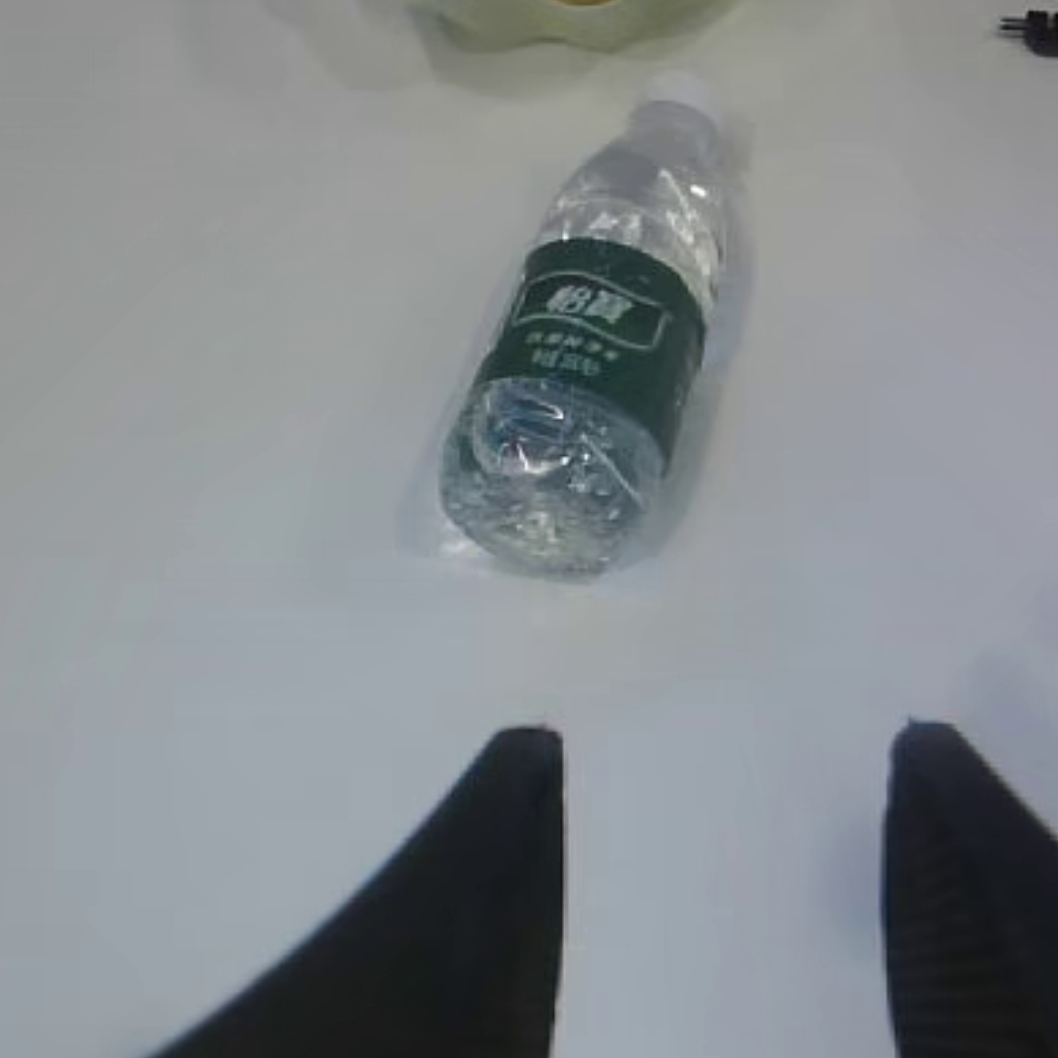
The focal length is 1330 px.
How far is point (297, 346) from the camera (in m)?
0.46
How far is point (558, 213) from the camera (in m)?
0.42
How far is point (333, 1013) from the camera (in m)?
0.07
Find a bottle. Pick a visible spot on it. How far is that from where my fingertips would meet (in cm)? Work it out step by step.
Where the fingertips would meet: at (722, 821), depth: about 12.0 cm
Bottle: at (567, 431), depth: about 36.1 cm
Ahead = object depth - fingertip depth = 36.1 - 12.0 = 24.1 cm
Right of the fingertips: about -3.8 cm
Down from the fingertips: about -4.2 cm
Straight-line distance = sqrt(ahead^2 + right^2 + down^2) = sqrt(24.1^2 + (-3.8)^2 + (-4.2)^2) = 24.8 cm
